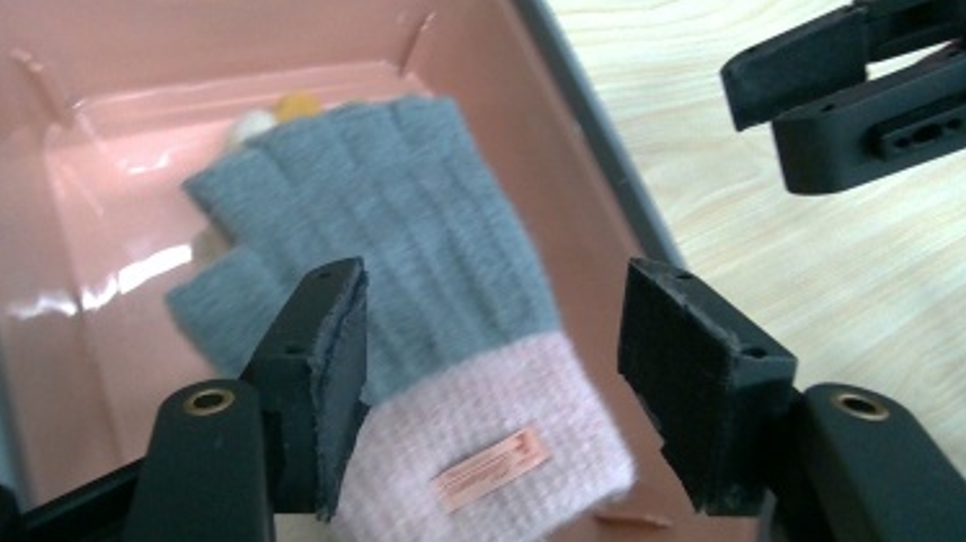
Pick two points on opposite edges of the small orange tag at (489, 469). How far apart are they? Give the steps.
True size ≈ 3.2 cm
Edges: (439, 497), (541, 441)
Size in pixels = √((541 − 439)² + (497 − 441)²) = 116 px
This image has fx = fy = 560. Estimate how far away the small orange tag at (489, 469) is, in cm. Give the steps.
Depth = focal length × true size / size in pixels = 560 × 3.2 / 116 = 15.4 cm
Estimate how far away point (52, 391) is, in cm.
15.3
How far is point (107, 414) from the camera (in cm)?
19.7
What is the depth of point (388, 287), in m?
0.166
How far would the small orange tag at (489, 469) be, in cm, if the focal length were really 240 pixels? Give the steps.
Depth = focal length × true size / size in pixels = 240 × 3.2 / 116 = 6.6 cm
